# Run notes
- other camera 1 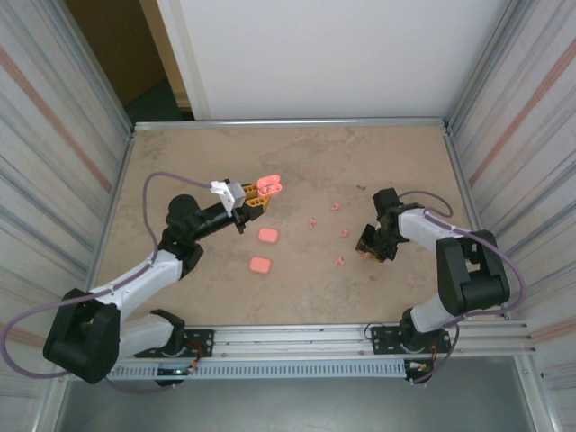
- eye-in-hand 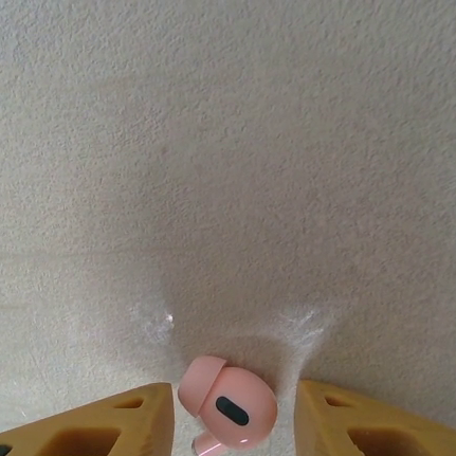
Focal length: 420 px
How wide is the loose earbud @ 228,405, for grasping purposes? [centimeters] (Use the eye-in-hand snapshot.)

1.8 cm

